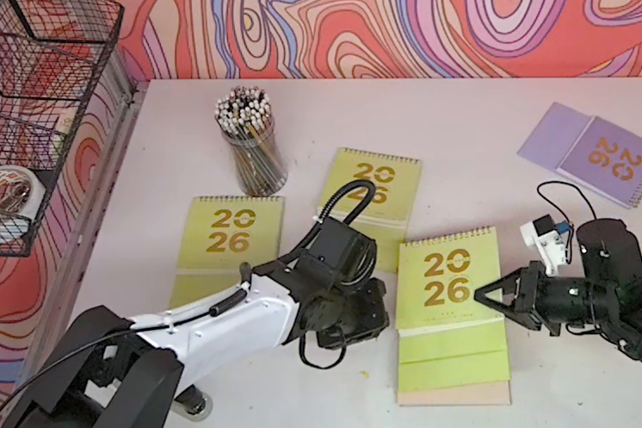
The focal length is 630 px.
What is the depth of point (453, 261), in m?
0.888
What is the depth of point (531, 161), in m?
1.115
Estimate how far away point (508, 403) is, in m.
0.844
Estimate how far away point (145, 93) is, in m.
1.229
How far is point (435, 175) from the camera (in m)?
1.086
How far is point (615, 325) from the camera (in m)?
0.690
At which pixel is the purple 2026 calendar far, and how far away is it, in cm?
(594, 151), 110.2 cm
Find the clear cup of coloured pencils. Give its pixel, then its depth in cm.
(245, 115), 92.7 cm
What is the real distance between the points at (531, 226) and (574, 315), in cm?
13.7
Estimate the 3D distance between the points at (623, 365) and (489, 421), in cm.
21.2
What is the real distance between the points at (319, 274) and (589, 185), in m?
0.551
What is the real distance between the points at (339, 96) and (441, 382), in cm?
60.8
